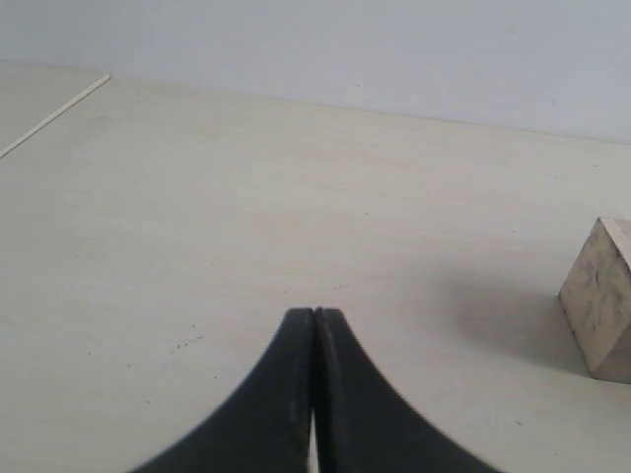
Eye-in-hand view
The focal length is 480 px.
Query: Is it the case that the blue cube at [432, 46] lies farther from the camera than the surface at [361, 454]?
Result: I'd need a view that shows the blue cube, and this one doesn't.
Query: Using depth, how far is the surface at [416, 165] from the surface at [50, 298]?
Result: Measured point to point, the surface at [416, 165] and the surface at [50, 298] are 38.0 centimeters apart.
Query: Depth check: is the largest cube at [600, 300] in front of the surface at [347, 342] from the camera's point of view?
Result: no
Query: Is the surface at [282, 307] more remote from the camera than the surface at [371, 73]?
Result: no
